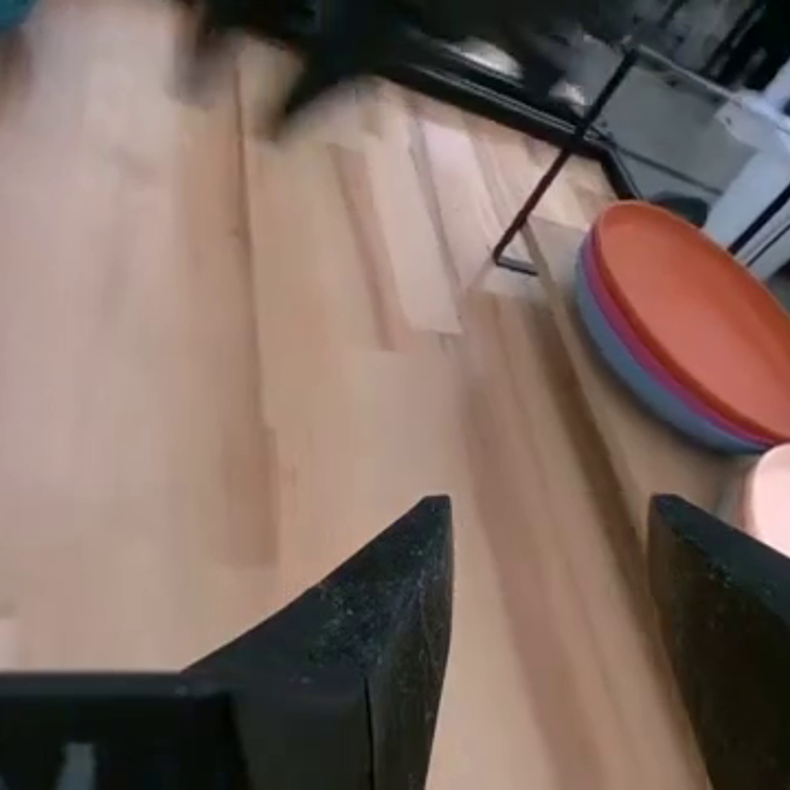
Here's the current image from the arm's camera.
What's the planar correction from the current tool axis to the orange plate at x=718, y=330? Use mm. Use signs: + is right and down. (148, 75)
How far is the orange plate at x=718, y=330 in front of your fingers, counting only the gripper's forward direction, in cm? 38.9
